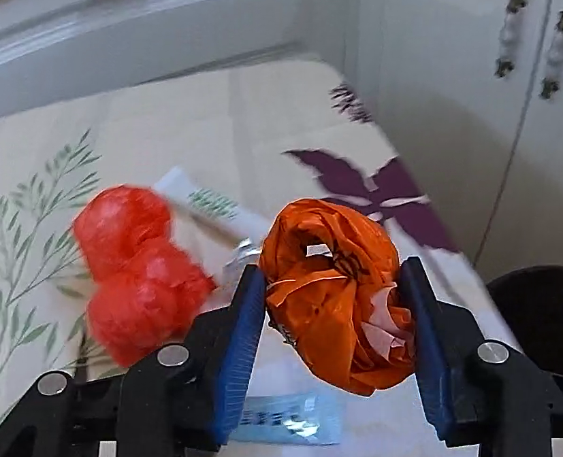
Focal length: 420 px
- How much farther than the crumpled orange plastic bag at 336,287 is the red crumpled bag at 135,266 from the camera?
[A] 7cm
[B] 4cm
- [A] 7cm
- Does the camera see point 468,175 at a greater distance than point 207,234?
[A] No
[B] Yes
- [B] Yes
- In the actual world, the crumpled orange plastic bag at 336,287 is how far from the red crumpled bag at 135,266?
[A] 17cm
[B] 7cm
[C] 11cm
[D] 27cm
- [C] 11cm
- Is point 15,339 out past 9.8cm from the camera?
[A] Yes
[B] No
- [A] Yes
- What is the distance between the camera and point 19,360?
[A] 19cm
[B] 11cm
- [A] 19cm
